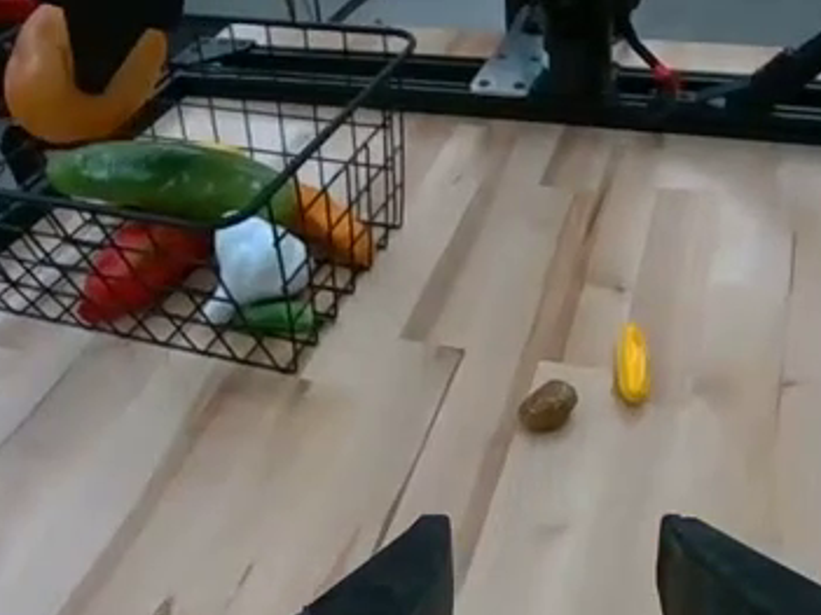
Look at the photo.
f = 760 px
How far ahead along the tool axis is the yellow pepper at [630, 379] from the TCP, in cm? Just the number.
29.1
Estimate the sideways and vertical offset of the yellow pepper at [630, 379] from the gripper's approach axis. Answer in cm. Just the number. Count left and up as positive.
(-6.4, -6.6)
